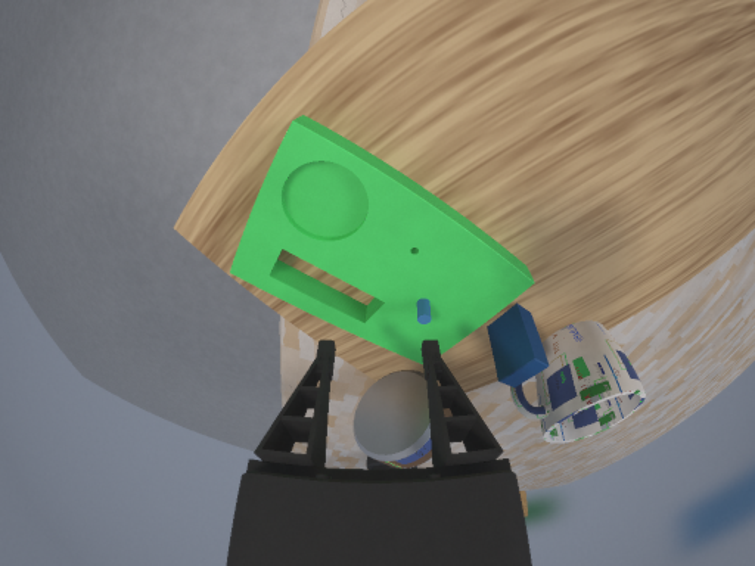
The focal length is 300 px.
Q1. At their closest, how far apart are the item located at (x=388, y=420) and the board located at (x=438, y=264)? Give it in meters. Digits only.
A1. 0.016

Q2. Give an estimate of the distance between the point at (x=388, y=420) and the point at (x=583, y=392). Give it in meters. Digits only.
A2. 0.152

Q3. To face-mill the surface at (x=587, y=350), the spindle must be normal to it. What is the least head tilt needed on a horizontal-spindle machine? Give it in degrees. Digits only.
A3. 8

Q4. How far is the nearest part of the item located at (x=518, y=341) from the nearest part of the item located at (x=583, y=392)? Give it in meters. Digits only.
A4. 0.017

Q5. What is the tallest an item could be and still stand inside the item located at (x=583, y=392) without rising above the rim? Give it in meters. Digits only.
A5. 0.073

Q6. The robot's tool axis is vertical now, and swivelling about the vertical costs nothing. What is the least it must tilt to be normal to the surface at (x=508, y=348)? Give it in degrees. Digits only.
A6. 90

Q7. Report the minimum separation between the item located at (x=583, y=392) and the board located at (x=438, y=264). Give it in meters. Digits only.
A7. 0.057

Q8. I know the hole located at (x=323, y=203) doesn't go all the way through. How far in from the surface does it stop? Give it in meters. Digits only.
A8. 0.004

